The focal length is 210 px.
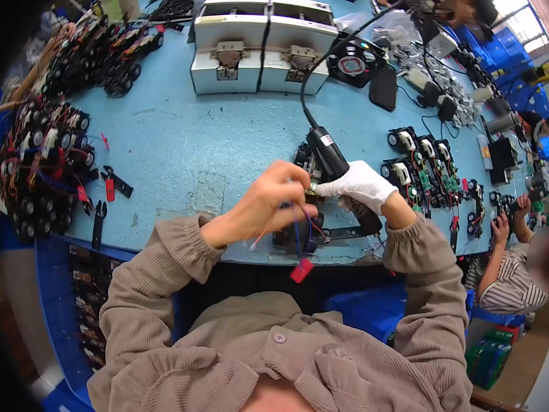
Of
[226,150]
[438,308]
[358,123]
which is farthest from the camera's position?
[358,123]

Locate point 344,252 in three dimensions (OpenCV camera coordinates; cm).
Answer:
(13.0, 8.8, 37.6)

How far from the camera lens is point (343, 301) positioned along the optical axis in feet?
2.234

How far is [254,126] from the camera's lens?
37.6 cm

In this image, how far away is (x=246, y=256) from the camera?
0.346 meters

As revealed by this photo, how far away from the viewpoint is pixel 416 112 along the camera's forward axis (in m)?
0.456

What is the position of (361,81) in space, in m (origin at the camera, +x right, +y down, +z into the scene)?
(0.201, -0.308, 0.420)

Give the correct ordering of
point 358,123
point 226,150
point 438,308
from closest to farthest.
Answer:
point 438,308 → point 226,150 → point 358,123

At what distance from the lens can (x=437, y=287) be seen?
223 millimetres

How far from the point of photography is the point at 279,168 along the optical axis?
0.888 ft

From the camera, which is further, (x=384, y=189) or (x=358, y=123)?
(x=358, y=123)

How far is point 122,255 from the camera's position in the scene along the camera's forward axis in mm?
313

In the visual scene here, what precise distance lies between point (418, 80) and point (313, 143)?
46.9cm

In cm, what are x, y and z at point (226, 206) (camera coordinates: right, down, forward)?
(-8.1, 0.0, 35.0)

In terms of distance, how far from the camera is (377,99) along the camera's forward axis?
16.78 inches

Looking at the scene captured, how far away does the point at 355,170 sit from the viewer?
0.306 m

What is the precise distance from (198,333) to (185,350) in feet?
0.217

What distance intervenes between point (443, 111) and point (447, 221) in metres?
0.364

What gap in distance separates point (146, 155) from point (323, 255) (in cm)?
37.4

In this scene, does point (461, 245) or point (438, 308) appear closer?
point (438, 308)

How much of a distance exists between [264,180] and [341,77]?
355 millimetres

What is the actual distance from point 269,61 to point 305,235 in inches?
12.40
